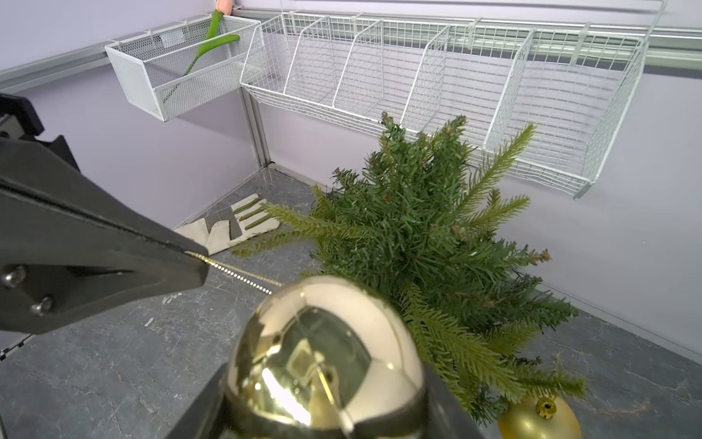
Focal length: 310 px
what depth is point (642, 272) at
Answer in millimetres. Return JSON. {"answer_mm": 504}
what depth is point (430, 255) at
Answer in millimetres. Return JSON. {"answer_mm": 266}
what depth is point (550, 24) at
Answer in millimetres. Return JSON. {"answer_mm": 393}
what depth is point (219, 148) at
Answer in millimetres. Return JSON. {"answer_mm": 803}
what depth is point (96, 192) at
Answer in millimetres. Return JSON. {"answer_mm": 94}
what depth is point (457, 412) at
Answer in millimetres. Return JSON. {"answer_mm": 70}
